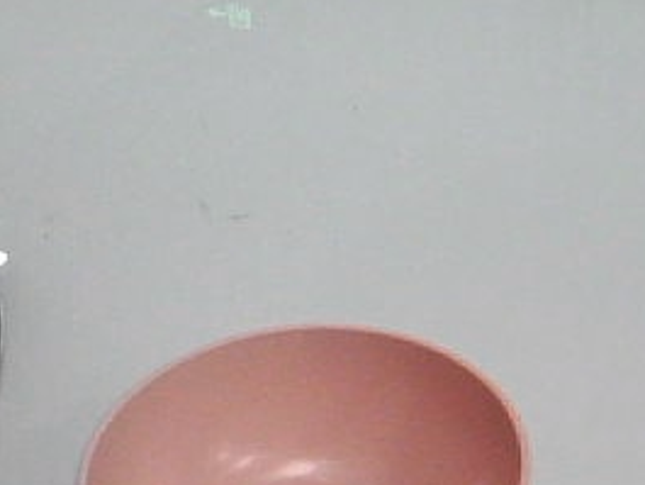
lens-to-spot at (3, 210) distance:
611 mm.
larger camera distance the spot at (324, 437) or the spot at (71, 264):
The spot at (71, 264).
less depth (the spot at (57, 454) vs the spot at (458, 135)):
The spot at (57, 454).
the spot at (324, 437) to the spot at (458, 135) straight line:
289 mm.
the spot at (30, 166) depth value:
649 mm.
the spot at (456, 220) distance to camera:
584 mm.
